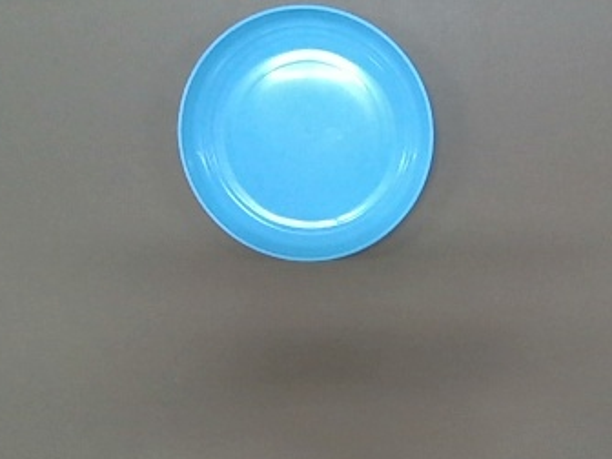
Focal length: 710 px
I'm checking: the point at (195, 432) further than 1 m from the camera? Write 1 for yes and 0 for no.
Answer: 0
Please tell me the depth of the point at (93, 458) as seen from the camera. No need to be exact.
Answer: 64 cm
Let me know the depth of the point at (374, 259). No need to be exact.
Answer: 59 cm
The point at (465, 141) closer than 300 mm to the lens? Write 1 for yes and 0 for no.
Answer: 0
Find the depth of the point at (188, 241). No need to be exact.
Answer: 60 cm
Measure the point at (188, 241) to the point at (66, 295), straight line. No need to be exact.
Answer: 12 cm
